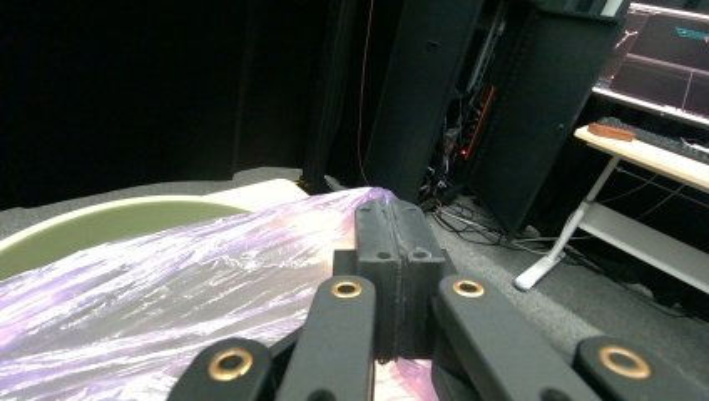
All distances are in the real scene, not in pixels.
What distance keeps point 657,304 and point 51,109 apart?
8.441 feet

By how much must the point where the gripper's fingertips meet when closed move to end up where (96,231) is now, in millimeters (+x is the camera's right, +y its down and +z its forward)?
(-191, 15, 144)

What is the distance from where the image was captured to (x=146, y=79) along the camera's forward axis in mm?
1205

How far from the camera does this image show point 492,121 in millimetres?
1914

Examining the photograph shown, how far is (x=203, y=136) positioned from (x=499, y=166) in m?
1.398

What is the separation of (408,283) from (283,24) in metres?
1.505

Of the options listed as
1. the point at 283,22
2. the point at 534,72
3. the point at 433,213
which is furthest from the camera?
the point at 433,213

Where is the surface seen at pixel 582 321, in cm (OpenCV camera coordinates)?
(96.6, 51.2, 152.2)

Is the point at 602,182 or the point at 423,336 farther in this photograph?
the point at 602,182

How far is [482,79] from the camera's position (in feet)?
6.337

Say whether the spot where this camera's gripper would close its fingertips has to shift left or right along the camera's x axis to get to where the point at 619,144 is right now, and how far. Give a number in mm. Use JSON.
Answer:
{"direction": "right", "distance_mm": 907}

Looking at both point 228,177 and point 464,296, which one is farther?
point 228,177

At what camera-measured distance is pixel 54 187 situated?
120.4 cm

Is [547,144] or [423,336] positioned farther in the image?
[547,144]

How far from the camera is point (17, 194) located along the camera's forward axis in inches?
45.22

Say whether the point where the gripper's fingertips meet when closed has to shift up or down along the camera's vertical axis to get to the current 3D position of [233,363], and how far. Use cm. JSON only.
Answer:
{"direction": "down", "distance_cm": 1.8}

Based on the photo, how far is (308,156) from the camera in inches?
69.32

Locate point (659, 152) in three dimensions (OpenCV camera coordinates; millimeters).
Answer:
(1065, -166, 1255)

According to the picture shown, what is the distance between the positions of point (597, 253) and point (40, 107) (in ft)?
7.782

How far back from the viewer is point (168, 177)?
144.1 centimetres

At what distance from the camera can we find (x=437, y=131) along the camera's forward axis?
1.597 metres

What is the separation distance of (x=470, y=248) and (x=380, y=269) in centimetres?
184.9

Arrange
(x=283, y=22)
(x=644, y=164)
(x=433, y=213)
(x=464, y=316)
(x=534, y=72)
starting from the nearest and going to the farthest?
(x=464, y=316) → (x=644, y=164) → (x=283, y=22) → (x=534, y=72) → (x=433, y=213)

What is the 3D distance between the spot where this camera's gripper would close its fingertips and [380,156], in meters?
1.684

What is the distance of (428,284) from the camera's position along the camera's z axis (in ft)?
0.256

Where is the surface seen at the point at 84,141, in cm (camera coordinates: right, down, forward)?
(-88.5, -19.5, 118.6)

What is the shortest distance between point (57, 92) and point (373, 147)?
120.9 centimetres
